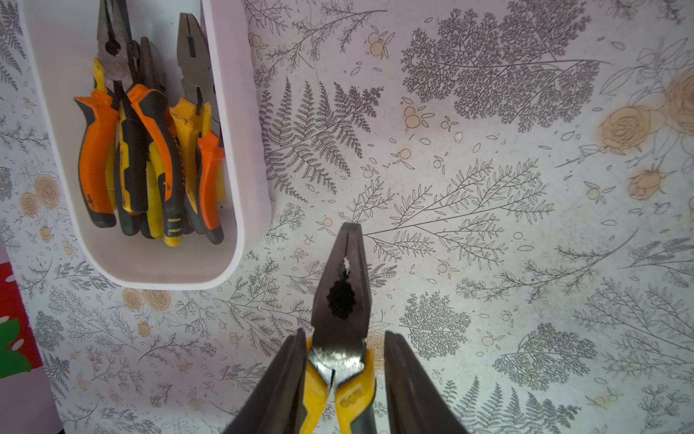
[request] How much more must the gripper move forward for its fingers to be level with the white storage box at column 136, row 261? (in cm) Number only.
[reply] 11.5
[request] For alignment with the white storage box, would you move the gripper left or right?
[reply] left
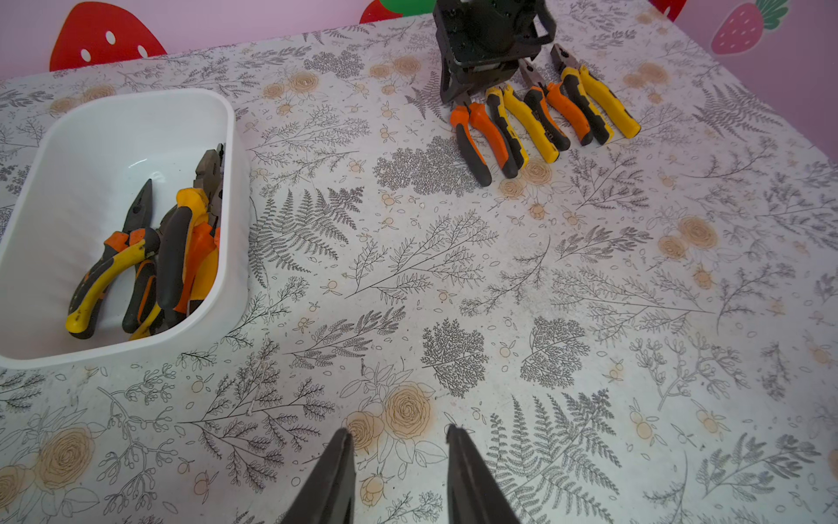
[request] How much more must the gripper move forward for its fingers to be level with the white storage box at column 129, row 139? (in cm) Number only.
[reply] 25.6
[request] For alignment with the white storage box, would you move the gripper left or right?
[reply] left
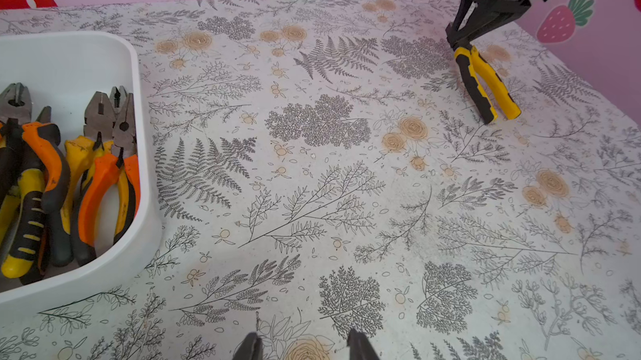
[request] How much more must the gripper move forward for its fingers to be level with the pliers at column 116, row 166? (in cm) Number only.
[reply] 15.4
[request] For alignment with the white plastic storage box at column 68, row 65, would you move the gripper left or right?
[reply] left
